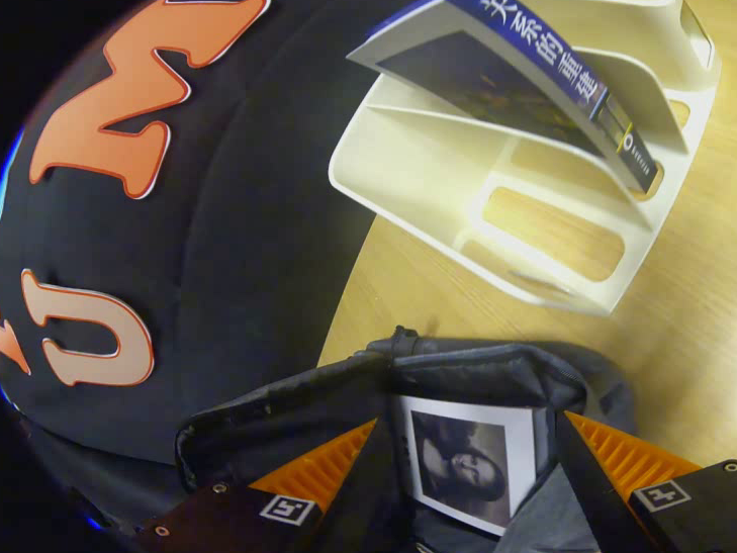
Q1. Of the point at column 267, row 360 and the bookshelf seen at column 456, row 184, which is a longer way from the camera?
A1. I think the point at column 267, row 360.

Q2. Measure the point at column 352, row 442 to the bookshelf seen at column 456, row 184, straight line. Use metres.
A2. My estimate is 0.328 m.

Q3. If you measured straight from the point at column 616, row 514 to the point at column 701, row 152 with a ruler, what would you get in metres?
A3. I'd say 0.320 m.

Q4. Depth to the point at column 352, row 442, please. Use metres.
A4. That's 0.124 m.

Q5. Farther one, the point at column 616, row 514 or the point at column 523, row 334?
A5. The point at column 523, row 334 is deeper.

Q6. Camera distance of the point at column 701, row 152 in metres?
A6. Maybe 0.148 m.

